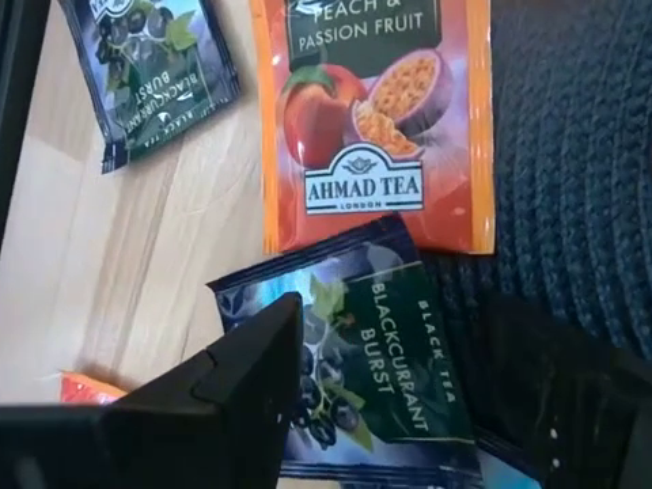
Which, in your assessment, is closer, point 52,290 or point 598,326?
point 598,326

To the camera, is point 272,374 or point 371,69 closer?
point 272,374

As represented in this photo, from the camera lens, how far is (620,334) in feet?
0.30

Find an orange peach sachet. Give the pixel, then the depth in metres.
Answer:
(374, 121), 0.112 metres

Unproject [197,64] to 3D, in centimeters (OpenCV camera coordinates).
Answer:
(-4.0, -5.6, 14.0)

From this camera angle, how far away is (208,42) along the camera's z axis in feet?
0.45

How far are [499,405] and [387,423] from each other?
2.7cm

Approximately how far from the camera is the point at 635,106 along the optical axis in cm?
8.7

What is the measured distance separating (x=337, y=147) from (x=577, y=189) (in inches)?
2.30

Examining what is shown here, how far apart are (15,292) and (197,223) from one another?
107 millimetres

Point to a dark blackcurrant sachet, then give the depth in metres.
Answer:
[370, 356], 0.111 metres

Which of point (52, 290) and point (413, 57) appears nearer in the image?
point (413, 57)

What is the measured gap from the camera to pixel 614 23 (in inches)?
3.48

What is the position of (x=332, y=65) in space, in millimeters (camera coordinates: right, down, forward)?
(2, -47, 117)

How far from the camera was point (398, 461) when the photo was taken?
0.11 metres

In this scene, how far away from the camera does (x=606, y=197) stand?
0.299 feet

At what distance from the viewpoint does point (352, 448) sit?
0.12 meters

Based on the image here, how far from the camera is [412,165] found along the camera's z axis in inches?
4.24

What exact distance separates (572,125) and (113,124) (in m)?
0.14
